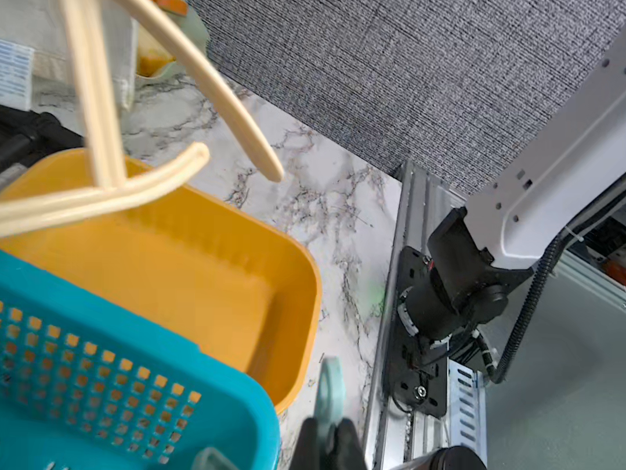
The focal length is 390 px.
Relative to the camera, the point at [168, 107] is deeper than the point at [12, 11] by 26 centimetres.
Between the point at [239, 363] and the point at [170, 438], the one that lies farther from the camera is the point at [239, 363].
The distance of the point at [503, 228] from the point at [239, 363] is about 24 centimetres.
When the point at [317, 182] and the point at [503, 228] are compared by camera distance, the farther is the point at [317, 182].
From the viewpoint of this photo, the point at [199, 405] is 23 centimetres away.
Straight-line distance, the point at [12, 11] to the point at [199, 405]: 24 centimetres.
